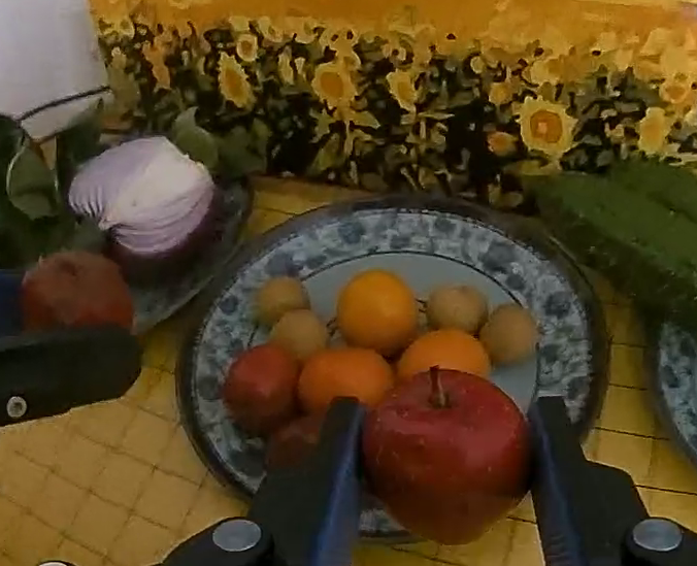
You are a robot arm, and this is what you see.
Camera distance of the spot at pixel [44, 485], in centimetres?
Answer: 24 centimetres
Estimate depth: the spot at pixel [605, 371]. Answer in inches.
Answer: 9 inches
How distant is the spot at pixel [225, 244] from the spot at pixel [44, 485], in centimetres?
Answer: 14 centimetres
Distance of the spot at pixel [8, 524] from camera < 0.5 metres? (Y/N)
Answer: Y
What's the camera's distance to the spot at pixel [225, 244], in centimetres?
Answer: 30 centimetres
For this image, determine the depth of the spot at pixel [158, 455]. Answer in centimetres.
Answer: 25 centimetres
